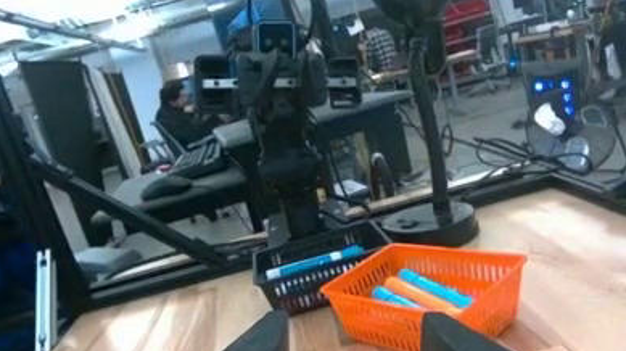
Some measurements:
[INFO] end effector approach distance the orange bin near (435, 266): 37.2cm
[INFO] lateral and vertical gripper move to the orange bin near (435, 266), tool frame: 11.4cm to the right; 14.8cm down
